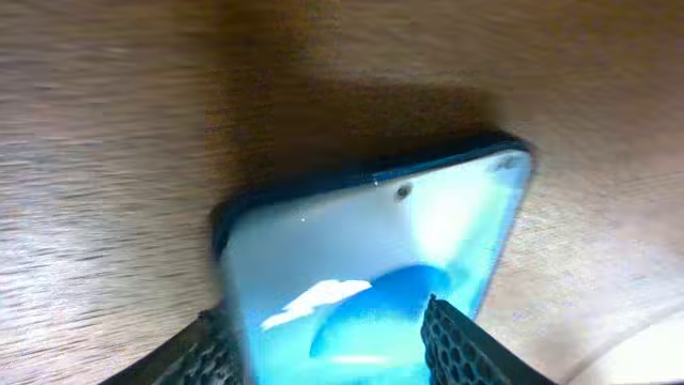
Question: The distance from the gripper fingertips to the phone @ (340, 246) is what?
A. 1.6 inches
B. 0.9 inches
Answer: B.

